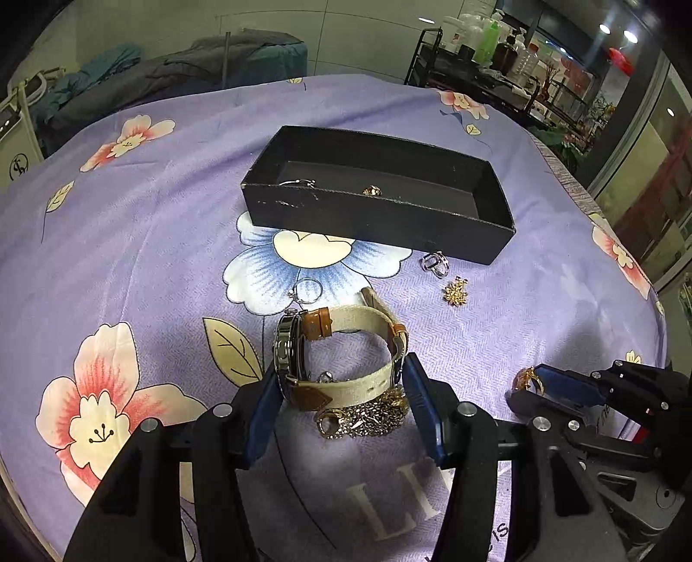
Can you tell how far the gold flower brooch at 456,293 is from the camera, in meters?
0.174m.
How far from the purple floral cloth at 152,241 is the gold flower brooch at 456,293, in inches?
That's roughly 9.6in.
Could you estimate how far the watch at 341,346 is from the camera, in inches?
Its depth is about 6.0in.
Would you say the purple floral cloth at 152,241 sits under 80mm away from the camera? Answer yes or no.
No.
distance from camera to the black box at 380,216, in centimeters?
Around 17.2cm.
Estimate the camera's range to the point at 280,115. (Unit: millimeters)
The camera is 270mm from the point at 280,115.
